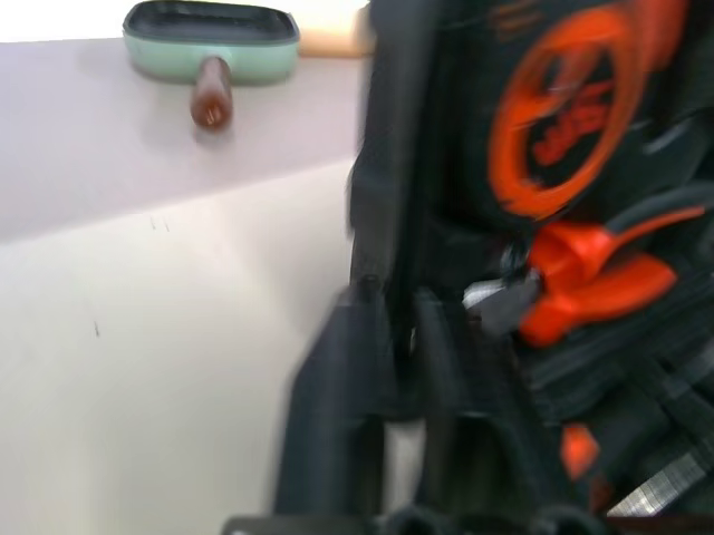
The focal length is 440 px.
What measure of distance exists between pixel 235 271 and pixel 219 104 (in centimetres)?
17.3

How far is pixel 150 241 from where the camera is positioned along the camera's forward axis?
25.1 centimetres

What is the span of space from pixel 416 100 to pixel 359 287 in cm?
3.3

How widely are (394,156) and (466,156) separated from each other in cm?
1.3

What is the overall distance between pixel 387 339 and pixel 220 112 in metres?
0.319

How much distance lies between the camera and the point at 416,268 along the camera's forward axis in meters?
0.086

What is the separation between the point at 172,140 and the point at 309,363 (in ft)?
1.104

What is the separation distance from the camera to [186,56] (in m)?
0.408

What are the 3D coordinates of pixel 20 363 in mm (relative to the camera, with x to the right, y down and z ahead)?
(-138, 40, 181)

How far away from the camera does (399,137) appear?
0.073 meters

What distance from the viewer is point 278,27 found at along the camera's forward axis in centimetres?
51.6

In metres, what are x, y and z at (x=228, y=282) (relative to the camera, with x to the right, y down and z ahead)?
(-0.067, 0.008, 0.232)

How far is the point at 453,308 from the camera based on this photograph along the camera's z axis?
0.076 m

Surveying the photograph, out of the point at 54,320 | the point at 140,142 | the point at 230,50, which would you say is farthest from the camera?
the point at 230,50

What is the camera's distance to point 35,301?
0.208 meters

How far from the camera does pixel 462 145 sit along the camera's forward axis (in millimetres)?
75

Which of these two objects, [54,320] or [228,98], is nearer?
[54,320]

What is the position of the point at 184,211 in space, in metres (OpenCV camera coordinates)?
(-0.108, -0.035, 0.279)

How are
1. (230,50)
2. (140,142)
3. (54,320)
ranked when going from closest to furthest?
(54,320)
(140,142)
(230,50)

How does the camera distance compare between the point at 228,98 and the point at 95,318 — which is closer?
the point at 95,318

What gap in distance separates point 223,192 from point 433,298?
0.252 meters

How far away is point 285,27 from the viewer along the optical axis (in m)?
0.515
